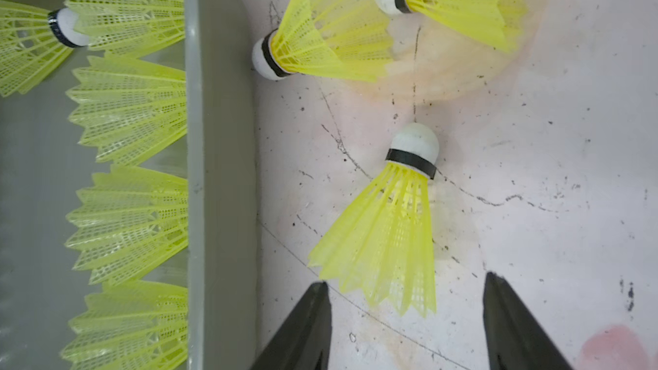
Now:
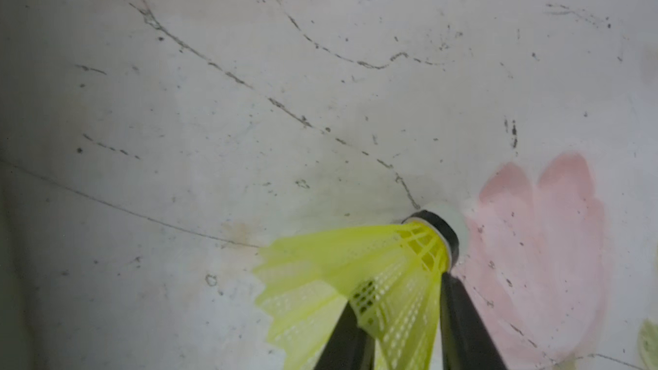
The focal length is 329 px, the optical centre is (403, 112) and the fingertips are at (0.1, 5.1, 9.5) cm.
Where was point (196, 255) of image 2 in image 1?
[346, 315]
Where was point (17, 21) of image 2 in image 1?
[276, 140]
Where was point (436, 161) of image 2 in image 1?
[539, 300]
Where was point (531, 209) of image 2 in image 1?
out of view
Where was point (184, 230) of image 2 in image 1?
[341, 294]
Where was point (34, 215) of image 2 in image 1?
[267, 258]
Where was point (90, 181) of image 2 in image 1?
[296, 245]
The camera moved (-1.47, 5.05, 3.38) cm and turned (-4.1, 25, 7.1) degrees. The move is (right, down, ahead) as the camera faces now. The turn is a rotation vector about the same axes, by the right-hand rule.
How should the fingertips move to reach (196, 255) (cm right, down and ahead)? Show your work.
Match in image 1: (346, 315)
Lens distortion: small, but non-square pixels can throw off triangulation
Depth ≈ 13.4 cm
Right of the camera ≈ -8.5 cm
Down from the camera ≈ 5.4 cm
Offset = (right, down, depth) - fingertips = (-8.5, 5.4, 13.4) - (0.1, 5.1, 9.5) = (-8.6, 0.3, 3.9) cm
If I closed now, would that point be between the fingertips? no
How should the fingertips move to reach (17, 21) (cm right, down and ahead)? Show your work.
Match in image 1: (276, 140)
Lens distortion: small
Corrected for the turn = (276, 140) rotated by (4.1, -25, -7.1) degrees = (69, 153)
Parallax in y = 153 - 21 = 132 px
Pixels from centre = 153 - 112 = 41 px
Depth = (focal length * move down - pixels from centre * move ahead) / parallax = (329 * 5.05 - 41 * 3.38) / 132 = (1661.45 - 138.58) / 132 = 1522.87 / 132 = 11.5 cm
Right of the camera ≈ -13.6 cm
Down from the camera ≈ -3.0 cm
Offset = (right, down, depth) - fingertips = (-13.6, -3.0, 11.5) - (0.1, 5.1, 9.5) = (-13.7, -8.1, 2.0) cm
If I closed now, would that point be between the fingertips? no
